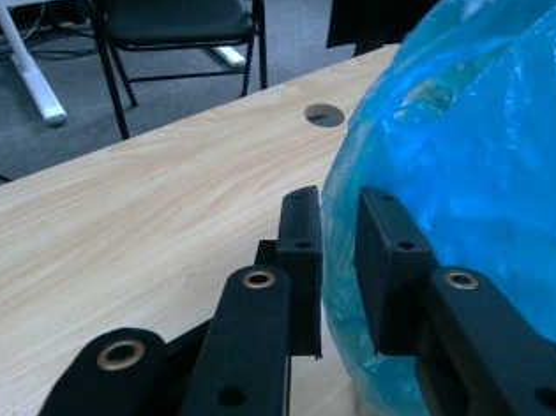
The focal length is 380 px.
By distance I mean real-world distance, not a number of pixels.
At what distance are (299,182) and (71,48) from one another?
5.750 ft

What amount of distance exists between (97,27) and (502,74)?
1.08 m

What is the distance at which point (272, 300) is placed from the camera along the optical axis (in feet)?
0.22

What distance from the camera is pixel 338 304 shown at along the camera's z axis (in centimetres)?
12.2

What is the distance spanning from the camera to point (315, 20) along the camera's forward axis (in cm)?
204.8

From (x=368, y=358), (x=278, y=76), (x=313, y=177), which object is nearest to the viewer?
(x=368, y=358)

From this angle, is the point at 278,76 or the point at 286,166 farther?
the point at 278,76

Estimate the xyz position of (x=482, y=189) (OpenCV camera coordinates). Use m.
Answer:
(0.055, -0.005, 0.100)

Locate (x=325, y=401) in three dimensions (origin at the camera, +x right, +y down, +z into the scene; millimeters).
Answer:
(32, 129, 254)

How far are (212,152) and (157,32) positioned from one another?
703 millimetres

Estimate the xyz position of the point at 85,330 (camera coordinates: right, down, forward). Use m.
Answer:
(-0.137, 0.088, 0.281)

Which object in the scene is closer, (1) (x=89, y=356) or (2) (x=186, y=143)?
(1) (x=89, y=356)

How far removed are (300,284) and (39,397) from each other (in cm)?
25.6

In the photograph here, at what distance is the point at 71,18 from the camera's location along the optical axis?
179.9 centimetres

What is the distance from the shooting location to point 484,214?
0.326ft

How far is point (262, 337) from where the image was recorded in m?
0.06

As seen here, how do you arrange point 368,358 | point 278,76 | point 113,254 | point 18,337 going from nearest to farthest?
point 368,358, point 18,337, point 113,254, point 278,76

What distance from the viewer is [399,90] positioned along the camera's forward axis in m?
0.11

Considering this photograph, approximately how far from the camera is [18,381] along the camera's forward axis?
258 millimetres

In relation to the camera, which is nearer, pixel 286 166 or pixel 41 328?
pixel 41 328

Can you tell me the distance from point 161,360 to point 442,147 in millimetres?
87

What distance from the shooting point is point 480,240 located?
10.0 cm

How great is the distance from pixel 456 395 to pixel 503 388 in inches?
0.73
